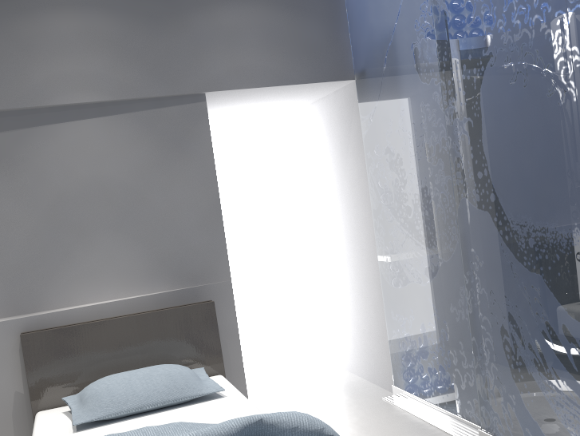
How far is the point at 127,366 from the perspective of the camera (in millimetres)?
3743

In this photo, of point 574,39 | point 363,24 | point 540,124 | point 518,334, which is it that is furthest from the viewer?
point 363,24

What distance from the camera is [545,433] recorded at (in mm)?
2979

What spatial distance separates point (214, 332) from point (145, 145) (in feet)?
3.69

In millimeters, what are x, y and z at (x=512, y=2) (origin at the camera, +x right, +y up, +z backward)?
(873, 842, -2842)

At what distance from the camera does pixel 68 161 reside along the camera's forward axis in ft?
12.8

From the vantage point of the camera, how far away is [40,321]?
12.2 ft

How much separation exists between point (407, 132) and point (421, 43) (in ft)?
1.60

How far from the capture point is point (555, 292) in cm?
281

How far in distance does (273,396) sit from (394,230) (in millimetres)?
1521

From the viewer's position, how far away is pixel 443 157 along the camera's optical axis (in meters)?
3.53

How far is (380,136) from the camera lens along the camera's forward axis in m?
4.17

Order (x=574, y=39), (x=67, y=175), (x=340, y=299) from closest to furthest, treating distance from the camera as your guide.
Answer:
(x=574, y=39), (x=67, y=175), (x=340, y=299)

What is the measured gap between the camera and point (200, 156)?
412 centimetres

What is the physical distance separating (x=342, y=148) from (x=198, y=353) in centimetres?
175

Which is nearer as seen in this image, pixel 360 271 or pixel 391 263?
pixel 391 263

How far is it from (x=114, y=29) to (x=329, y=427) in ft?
8.44

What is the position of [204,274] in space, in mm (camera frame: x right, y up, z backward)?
(-499, -329, -4113)

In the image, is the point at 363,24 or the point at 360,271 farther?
the point at 360,271

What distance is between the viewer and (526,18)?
277cm

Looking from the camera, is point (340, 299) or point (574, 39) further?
point (340, 299)

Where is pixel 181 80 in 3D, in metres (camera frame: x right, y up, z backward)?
(-0.62, 0.78, -4.06)

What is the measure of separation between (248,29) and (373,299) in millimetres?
1866
